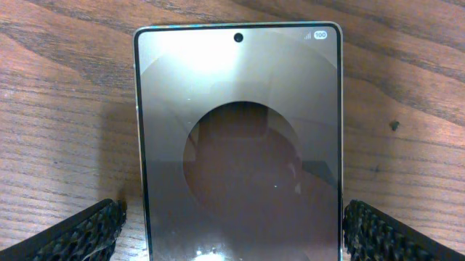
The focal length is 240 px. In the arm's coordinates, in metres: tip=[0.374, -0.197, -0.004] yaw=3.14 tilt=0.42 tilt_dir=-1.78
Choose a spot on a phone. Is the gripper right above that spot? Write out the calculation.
Phone: pixel (238, 145)
Spot straight below the gripper: (232, 214)
Error right in the image: about 0.002 m
Error up in the image: about 0.028 m
Image right, in the arm's axes = (cos(yaw), sin(yaw)) = (cos(3.14), sin(3.14)) = (-1.000, 0.002)
Image up, in the arm's axes = (-sin(yaw), cos(yaw)) = (-0.002, -1.000)
Move = error right * image right + error up * image up = 0.002 * (-1.000, 0.002) + 0.028 * (-0.002, -1.000) = (-0.002, -0.028) m
Goal = tip + move = (0.374, -0.197) + (-0.002, -0.028) = (0.372, -0.225) m
Distance to move = sqrt((-0.002)^2 + (-0.028)^2) = 0.028 m
Lined up (within 0.02 m)? 0.028 >= 0.02, so no
